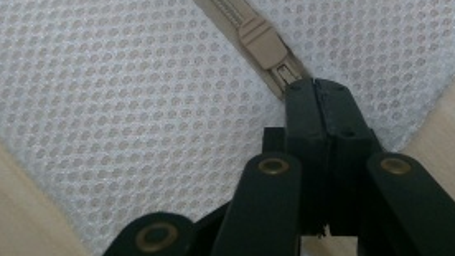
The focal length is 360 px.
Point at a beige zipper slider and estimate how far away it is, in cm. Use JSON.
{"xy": [259, 43], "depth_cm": 11.2}
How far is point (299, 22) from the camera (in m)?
0.123
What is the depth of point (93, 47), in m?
0.120
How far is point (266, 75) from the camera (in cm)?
10.9
